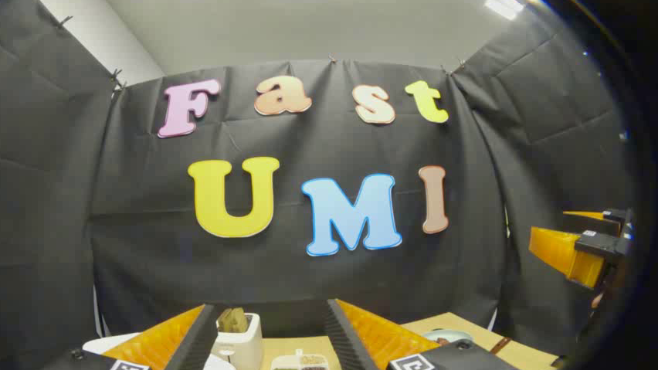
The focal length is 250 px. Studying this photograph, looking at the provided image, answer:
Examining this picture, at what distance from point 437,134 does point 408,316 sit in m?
0.910

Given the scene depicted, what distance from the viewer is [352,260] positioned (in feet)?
2.871

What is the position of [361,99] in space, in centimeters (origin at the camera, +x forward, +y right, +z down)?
(107.7, 16.5, -44.4)

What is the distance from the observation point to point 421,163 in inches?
40.36

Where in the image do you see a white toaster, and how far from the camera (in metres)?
(243, 341), 0.484 metres

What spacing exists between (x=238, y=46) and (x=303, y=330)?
121.00 inches

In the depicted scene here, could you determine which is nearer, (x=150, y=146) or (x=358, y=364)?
(x=358, y=364)

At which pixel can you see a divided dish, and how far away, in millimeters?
(300,368), 540 millimeters

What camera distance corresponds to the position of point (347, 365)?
0.086 metres

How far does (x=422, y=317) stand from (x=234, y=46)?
3230 millimetres

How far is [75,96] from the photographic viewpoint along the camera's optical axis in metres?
0.610

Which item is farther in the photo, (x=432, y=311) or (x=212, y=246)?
(x=432, y=311)

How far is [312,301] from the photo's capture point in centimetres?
82.4

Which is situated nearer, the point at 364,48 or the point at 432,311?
the point at 432,311

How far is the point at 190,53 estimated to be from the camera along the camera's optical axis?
7.559 ft

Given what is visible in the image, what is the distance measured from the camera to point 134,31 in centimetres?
166.4

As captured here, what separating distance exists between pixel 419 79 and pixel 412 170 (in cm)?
61.8

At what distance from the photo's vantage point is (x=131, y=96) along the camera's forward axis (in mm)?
960

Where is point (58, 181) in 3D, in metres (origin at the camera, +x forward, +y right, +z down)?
(0.528, -1.050, -0.040)
